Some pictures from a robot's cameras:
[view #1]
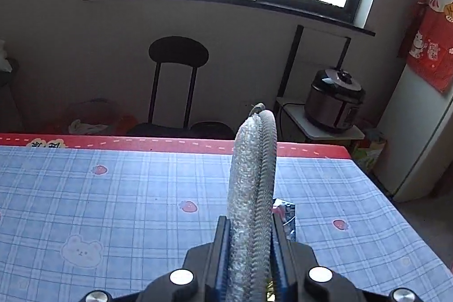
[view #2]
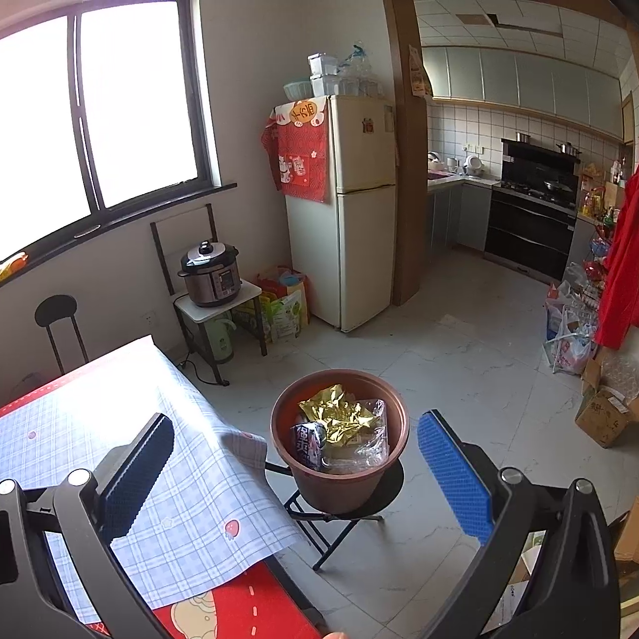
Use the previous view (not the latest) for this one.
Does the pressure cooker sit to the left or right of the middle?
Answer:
right
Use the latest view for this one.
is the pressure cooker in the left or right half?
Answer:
left
